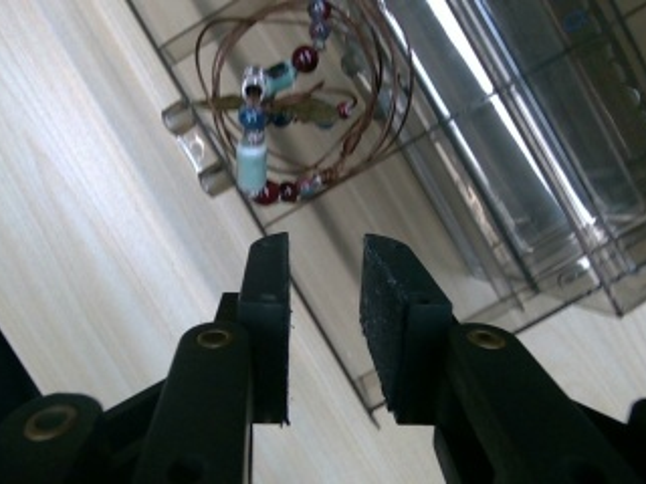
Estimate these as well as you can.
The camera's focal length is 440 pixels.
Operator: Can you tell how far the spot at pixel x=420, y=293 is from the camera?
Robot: approx. 80 millimeters
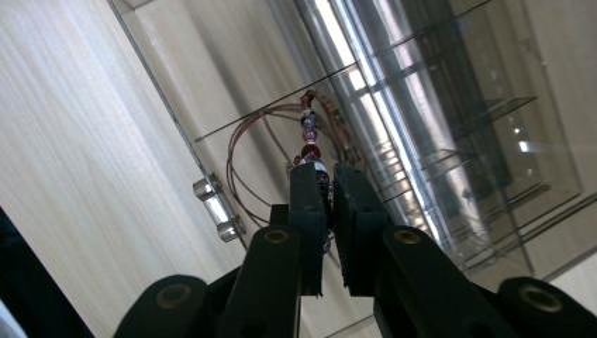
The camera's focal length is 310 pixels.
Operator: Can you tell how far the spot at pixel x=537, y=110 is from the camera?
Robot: approx. 259 millimeters
